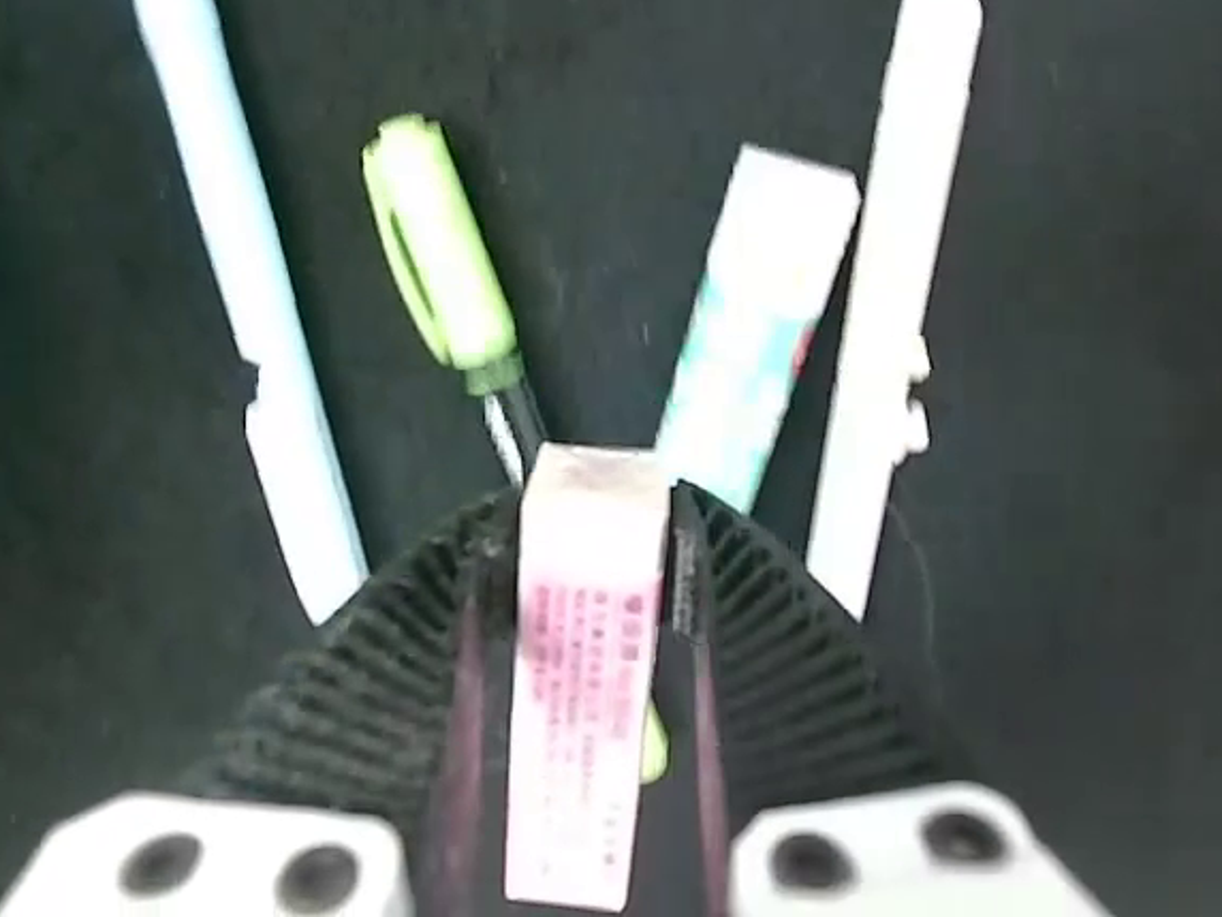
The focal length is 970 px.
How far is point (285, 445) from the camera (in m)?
0.18
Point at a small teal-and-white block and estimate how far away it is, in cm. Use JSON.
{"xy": [753, 321], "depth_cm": 17.0}
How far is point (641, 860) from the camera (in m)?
0.22
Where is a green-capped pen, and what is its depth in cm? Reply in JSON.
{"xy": [439, 272], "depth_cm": 16.7}
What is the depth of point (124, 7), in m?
0.16
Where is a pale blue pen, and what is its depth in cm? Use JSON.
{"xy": [225, 255], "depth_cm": 16.9}
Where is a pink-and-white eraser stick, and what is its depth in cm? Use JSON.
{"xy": [580, 749], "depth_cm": 12.9}
